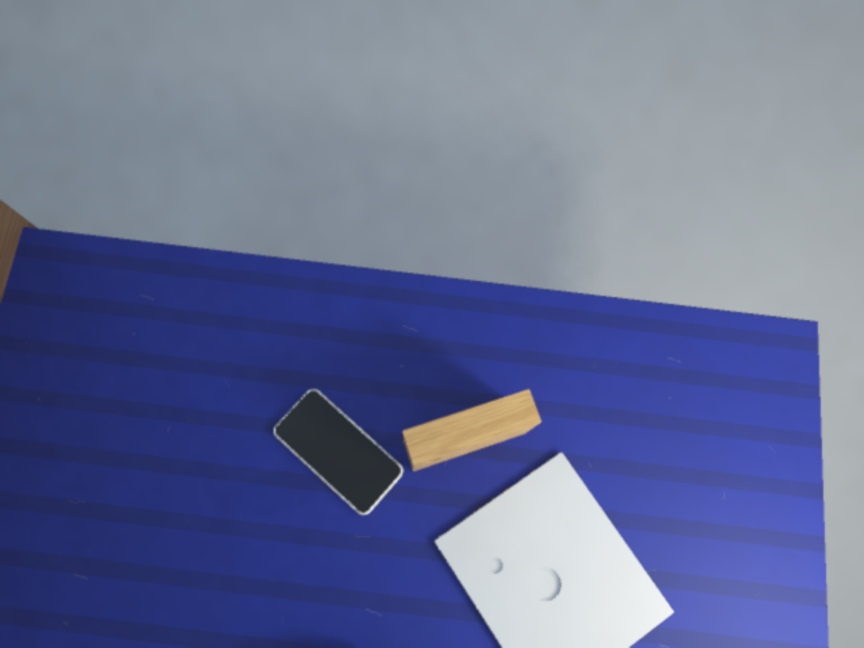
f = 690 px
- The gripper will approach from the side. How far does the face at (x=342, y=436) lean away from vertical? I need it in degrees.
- About 90°
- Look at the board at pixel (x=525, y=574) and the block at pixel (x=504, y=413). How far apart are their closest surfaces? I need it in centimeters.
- About 4.0 centimeters
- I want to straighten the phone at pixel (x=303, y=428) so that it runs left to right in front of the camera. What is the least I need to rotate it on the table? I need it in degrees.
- About 41°
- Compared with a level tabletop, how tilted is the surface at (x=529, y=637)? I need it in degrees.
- About 0°
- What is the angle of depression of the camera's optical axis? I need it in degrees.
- About 75°
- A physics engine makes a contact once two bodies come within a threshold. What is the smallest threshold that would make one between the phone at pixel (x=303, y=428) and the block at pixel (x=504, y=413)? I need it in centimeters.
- About 1.1 centimeters
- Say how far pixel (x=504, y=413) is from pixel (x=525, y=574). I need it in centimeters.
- About 18.9 centimeters
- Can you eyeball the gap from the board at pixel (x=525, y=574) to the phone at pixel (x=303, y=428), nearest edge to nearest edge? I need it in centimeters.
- About 7.3 centimeters
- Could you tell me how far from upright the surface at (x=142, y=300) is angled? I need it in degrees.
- About 90°
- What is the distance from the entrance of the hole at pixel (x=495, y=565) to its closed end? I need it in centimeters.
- About 0.4 centimeters
